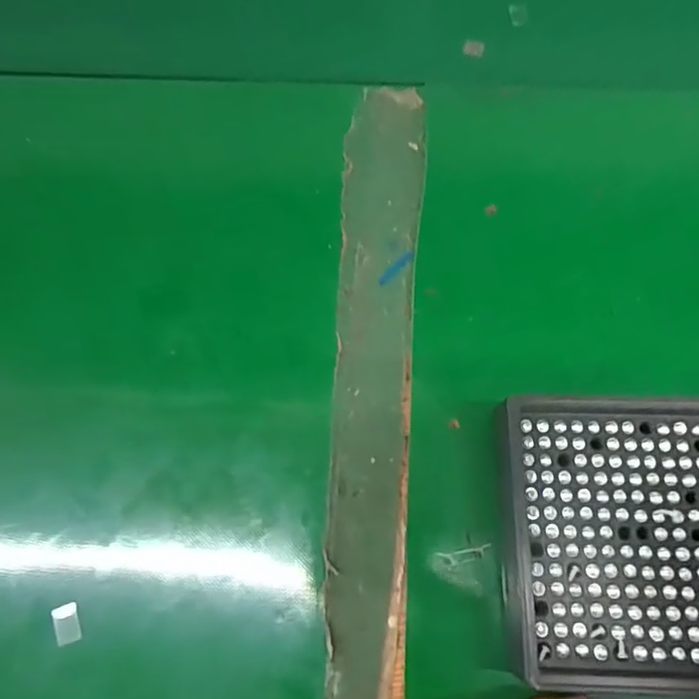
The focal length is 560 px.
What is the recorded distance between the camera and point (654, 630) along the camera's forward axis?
179 mm

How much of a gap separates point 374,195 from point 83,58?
0.452 m

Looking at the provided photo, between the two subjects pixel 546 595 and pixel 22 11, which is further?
pixel 22 11

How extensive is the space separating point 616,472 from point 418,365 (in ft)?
0.265

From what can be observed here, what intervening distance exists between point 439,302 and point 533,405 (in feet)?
0.197

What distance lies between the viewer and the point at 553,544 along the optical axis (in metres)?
0.188

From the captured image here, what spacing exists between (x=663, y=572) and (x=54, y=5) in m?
0.644

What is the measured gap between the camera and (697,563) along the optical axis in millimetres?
185

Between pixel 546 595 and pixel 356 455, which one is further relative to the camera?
pixel 356 455

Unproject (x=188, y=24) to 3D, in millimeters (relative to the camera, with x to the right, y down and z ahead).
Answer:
(-181, -363, 627)

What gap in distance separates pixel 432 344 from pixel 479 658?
113mm

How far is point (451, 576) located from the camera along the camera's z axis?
0.199m

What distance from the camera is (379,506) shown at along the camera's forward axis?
0.208 m

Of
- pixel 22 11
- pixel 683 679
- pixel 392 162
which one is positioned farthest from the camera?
pixel 22 11

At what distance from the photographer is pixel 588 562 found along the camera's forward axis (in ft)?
0.609

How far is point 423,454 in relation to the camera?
8.46 inches

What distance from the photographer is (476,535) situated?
8.05 inches

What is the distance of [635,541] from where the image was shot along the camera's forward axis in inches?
7.38

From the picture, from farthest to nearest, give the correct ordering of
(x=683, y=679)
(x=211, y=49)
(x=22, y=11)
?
(x=211, y=49) > (x=22, y=11) > (x=683, y=679)

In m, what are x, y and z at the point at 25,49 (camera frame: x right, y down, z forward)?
(-0.289, -0.268, 0.501)

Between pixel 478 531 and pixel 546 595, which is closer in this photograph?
pixel 546 595

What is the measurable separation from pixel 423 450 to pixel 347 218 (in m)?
0.105

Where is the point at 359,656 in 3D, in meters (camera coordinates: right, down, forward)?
(0.003, 0.104, 0.191)
